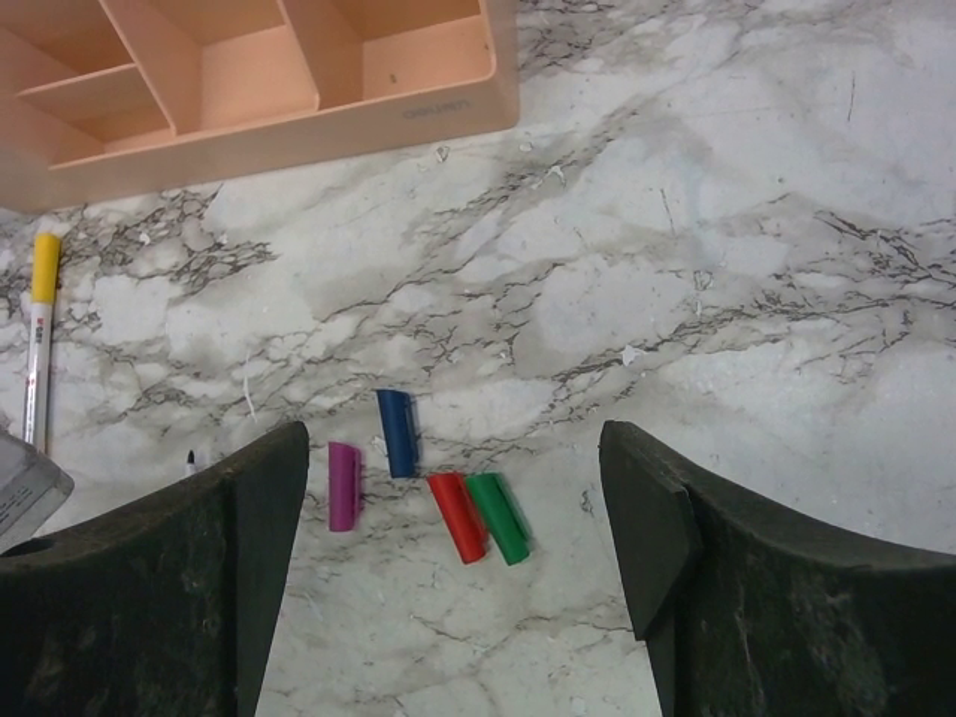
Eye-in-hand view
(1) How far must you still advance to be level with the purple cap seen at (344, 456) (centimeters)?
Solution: 6.1 centimeters
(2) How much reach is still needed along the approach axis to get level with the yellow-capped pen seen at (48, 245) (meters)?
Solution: 0.196 meters
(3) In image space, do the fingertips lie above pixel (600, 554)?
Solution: yes
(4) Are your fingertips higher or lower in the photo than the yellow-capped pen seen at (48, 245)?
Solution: lower
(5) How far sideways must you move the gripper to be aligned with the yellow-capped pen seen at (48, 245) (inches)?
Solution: 9.7 inches left
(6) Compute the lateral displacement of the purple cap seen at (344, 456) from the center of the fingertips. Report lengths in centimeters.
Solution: 5.6 centimeters left
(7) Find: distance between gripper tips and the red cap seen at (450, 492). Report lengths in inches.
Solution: 4.6 inches
